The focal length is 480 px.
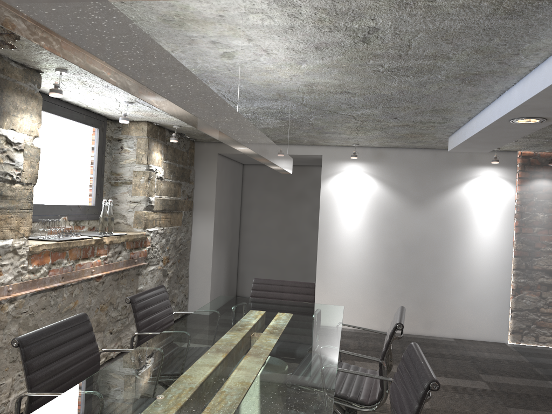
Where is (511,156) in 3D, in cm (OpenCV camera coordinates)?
(264, -57, 535)

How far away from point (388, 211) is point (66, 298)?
360cm

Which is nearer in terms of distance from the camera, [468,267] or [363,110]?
[363,110]

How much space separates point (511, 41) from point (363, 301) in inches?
157

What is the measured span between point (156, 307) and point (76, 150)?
6.19 ft

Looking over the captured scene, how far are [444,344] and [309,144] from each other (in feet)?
8.83

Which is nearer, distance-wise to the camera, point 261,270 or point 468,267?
point 468,267

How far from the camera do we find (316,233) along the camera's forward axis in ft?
23.2

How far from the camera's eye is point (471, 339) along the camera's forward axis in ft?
17.7

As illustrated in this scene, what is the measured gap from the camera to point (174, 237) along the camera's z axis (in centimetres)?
537

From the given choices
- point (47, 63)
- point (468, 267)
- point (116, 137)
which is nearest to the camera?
point (47, 63)

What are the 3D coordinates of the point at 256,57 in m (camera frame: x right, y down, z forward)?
(-0.10, -0.77, 2.48)

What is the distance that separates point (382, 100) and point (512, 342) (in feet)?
11.3

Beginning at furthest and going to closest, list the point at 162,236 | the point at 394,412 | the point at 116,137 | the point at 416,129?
the point at 162,236
the point at 116,137
the point at 416,129
the point at 394,412

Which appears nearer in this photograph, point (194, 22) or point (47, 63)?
point (194, 22)

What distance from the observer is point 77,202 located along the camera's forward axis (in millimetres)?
4155

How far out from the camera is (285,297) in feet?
11.6

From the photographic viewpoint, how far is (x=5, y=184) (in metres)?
2.75

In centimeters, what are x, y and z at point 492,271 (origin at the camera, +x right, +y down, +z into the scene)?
(243, 72, 538)

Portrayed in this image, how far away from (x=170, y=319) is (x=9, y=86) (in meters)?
1.69

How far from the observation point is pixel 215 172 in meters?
5.91

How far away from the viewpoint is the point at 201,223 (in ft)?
19.5

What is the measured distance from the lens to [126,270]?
14.0 ft
